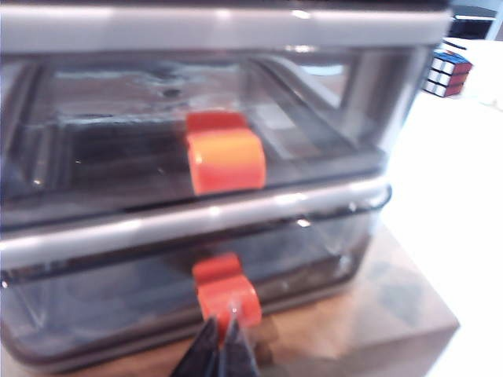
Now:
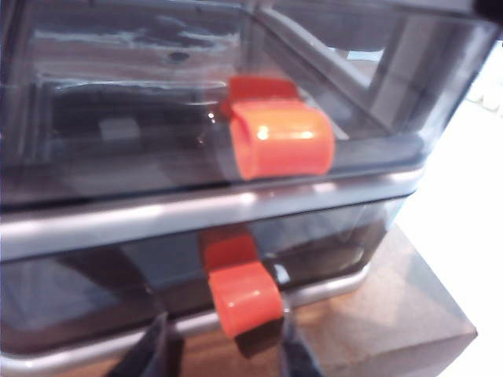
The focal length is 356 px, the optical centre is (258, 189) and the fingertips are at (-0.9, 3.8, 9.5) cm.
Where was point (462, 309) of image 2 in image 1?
[446, 304]
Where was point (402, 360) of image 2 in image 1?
[389, 354]
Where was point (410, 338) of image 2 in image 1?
[394, 333]
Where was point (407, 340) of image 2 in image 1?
[391, 334]
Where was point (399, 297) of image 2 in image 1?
[387, 298]
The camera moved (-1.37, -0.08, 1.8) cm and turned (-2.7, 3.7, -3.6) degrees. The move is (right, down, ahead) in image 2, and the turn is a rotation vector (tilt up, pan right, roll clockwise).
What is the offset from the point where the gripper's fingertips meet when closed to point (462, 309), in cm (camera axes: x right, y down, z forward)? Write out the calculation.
In image 1: (446, 304)
Lens distortion: small
Without the rotation = (446, 304) rotated by (2.7, -3.7, 3.6) degrees = (408, 293)
Parallax in x = 408 − 462 = -54 px
Pixels from centre = 408 − 258 = 150 px
Depth = (focal length × move right − pixels from centre × move ahead) / parallax = (356 × (-1.37) − 150 × 1.8) / (-54) = (-487.72 − 270) / (-54) = -757.72 / (-54) = 14.0 cm
Right of the camera = (x − centre x) × depth / focal length = (462 − 258) × 14.0 / 356 = 8.0 cm
Down from the camera = (y − centre y) × depth / focal length = (309 − 189) × 14.0 / 356 = 4.7 cm
From the fingertips = (right, down, depth) − fingertips = (8.0, 4.7, 14.0) − (-0.9, 3.8, 9.5) = (8.9, 0.9, 4.5) cm
If I closed now, would that point be between the fingertips? no
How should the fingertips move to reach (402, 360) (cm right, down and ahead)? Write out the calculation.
In image 1: (389, 354)
Lens distortion: small
Without the rotation = (389, 354) rotated by (2.7, -3.7, 3.6) degrees = (352, 338)
Parallax in x = 352 − 402 = -50 px
Pixels from centre = 352 − 258 = 94 px
Depth = (focal length × move right − pixels from centre × move ahead) / parallax = (356 × (-1.37) − 94 × 1.8) / (-50) = (-487.72 − 169.2) / (-50) = -656.92 / (-50) = 13.1 cm
Right of the camera = (x − centre x) × depth / focal length = (402 − 258) × 13.1 / 356 = 5.3 cm
Down from the camera = (y − centre y) × depth / focal length = (360 − 189) × 13.1 / 356 = 6.3 cm
From the fingertips = (right, down, depth) − fingertips = (5.3, 6.3, 13.1) − (-0.9, 3.8, 9.5) = (6.2, 2.5, 3.6) cm
If I closed now, would that point be between the fingertips? no
